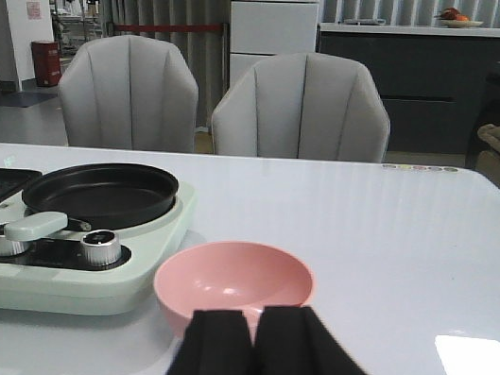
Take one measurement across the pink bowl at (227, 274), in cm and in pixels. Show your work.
Real size ≈ 12.8 cm
Opposite edges: (155, 290), (313, 286)
Size in the image = √((313 − 155)² + (290 − 286)²) = 158 px
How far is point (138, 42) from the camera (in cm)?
177.2
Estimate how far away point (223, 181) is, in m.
0.78
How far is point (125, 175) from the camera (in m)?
0.58
